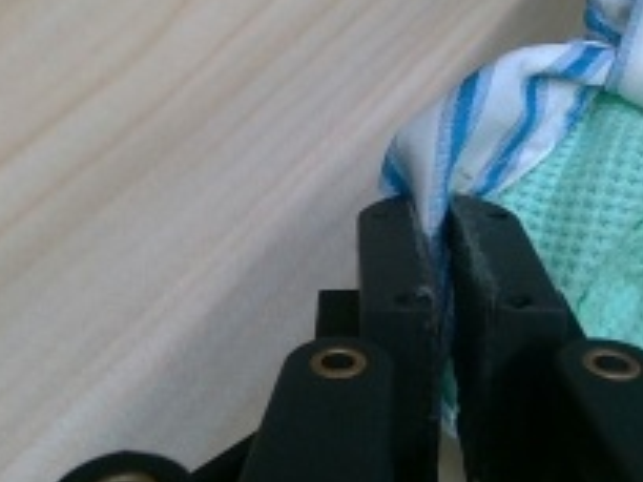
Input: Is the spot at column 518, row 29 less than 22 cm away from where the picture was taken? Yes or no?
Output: Yes.
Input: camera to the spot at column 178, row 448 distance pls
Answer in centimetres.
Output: 13.5 cm.
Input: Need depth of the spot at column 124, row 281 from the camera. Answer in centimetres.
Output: 14.8 cm.
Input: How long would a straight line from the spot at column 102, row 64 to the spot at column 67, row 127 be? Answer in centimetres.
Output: 1.9 cm.
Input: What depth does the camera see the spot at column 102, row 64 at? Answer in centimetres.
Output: 17.0 cm.
